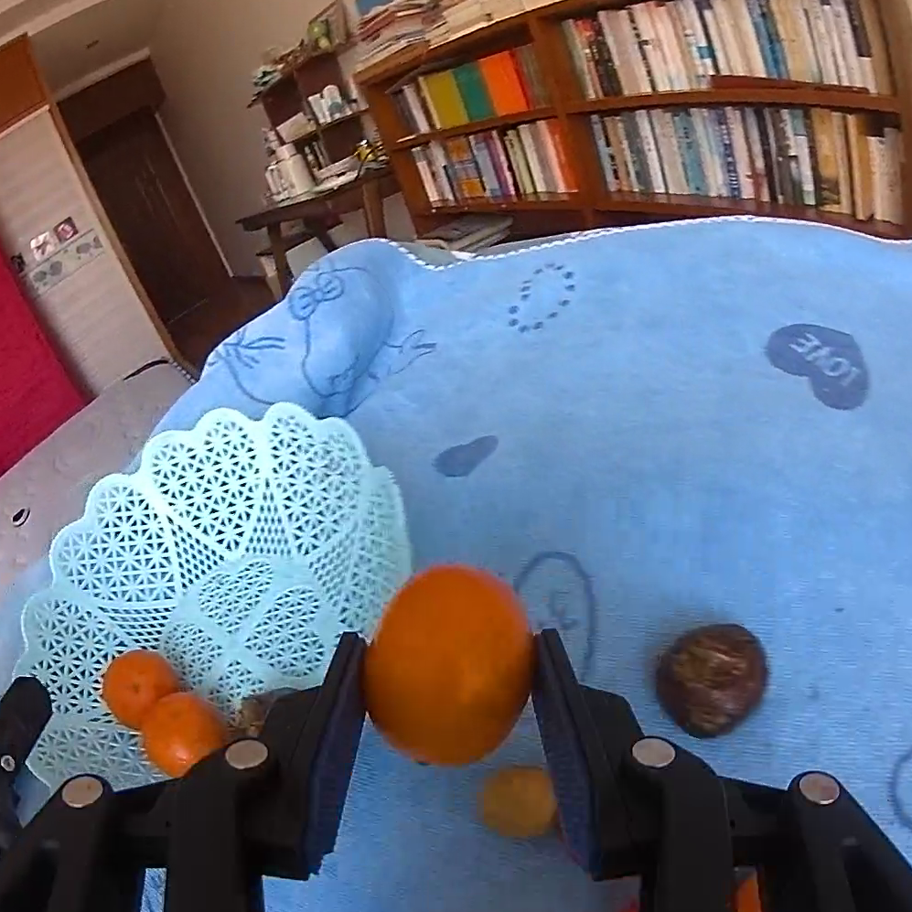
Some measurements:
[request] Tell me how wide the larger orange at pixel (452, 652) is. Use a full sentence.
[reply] A grasp on the larger orange at pixel (452, 652) requires a jaw opening of about 3.3 centimetres.
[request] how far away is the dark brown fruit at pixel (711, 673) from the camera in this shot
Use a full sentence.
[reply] In this image, the depth of the dark brown fruit at pixel (711, 673) is roughly 16.3 centimetres.
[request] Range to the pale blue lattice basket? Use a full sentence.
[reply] From where the picture was taken, the pale blue lattice basket is about 29.5 centimetres away.
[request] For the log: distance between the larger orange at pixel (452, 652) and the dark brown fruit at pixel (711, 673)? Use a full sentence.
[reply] Measured in 3D, the distance from the larger orange at pixel (452, 652) to the dark brown fruit at pixel (711, 673) is 10.7 centimetres.
